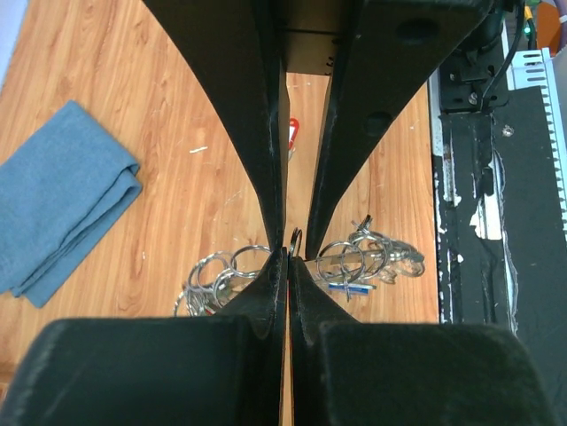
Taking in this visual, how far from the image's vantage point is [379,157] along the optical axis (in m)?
0.402

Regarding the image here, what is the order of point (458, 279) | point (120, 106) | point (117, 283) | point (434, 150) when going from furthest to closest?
point (120, 106) → point (117, 283) → point (434, 150) → point (458, 279)

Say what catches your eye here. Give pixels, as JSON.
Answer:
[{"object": "ring", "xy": [297, 240]}, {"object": "red tag", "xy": [293, 133]}]

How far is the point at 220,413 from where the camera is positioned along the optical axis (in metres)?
0.031

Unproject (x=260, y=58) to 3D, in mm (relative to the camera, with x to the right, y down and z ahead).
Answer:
(-6, -34, 74)

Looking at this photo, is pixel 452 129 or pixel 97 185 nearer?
pixel 452 129

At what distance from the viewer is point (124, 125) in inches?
20.16

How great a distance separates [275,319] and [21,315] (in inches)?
21.29

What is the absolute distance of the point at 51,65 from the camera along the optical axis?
591 millimetres

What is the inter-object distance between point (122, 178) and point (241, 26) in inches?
17.68

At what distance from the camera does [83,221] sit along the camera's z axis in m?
0.462

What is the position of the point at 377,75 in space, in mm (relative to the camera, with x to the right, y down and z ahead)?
(20, -31, 76)

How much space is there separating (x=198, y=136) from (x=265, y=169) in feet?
1.284

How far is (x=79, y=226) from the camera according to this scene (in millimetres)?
461

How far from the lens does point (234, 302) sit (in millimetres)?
89

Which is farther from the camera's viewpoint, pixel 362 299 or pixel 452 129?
pixel 452 129

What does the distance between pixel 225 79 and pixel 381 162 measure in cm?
34.1

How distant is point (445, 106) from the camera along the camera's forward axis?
395 millimetres
